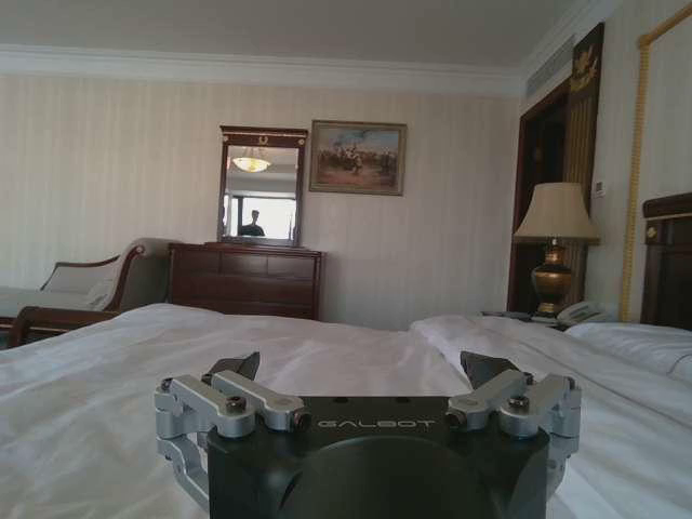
As seen in the photo, which lies farther from the camera: the surface at (48, 115) or the surface at (307, 289)?
Answer: The surface at (48, 115), it's more distant.
Find the distance between the surface at (138, 65) and the surface at (48, 115).
Answer: Close to 0.90 m.
How much distance separates the camera from the surface at (280, 148)?
Answer: Roughly 3.53 m from the viewpoint.
Tell me if the surface at (583, 238) is farther away than the surface at (138, 65). Reply YES or NO.
Answer: NO
Is distance camera to the surface at (584, 263) smaller than 6 m? Reply YES or NO.
Answer: YES
Distance of the surface at (76, 300) from the lens?
Answer: It's 3.11 m away.
